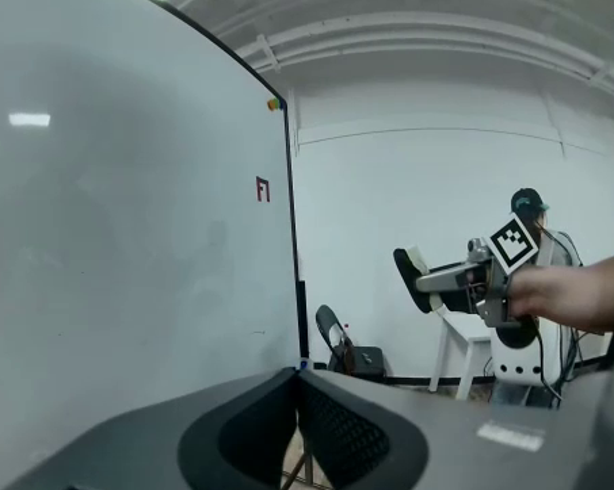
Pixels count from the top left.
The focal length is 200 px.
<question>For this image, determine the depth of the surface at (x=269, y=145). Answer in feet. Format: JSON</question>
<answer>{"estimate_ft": 1.7}</answer>
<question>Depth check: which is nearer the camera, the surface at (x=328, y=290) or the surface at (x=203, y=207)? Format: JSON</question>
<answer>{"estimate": "surface at (x=203, y=207)"}</answer>
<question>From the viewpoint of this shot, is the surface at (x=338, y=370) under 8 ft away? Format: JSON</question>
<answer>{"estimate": true}</answer>
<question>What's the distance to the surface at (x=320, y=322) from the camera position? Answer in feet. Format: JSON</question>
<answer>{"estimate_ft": 4.4}</answer>
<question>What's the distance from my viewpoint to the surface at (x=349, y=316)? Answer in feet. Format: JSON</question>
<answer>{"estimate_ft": 5.5}</answer>
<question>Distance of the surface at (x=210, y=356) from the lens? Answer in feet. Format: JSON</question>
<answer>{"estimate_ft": 1.0}</answer>
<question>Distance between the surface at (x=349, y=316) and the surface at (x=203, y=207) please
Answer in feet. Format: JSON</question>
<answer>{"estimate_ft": 5.2}</answer>
